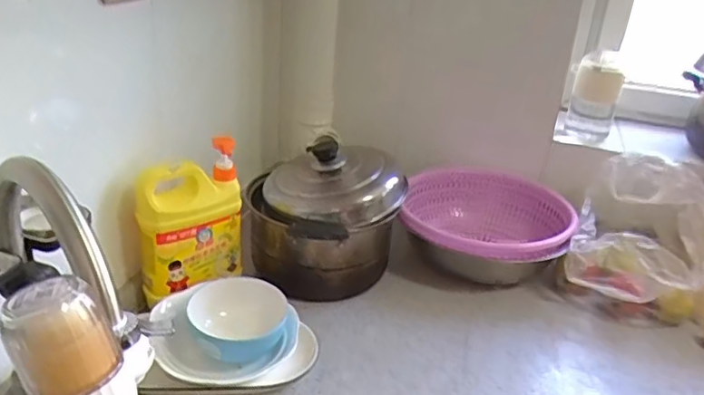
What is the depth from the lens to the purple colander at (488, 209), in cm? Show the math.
Edges: (407, 192), (572, 234)
True span across the view ≈ 30.2 cm
Apparent span = √((572 - 407)² + (234 - 192)²) = 170 px
Focal length ≈ 610 px
Distance = focal length × true span / apparent span = 610 × 30.2 / 170 = 108.4 cm
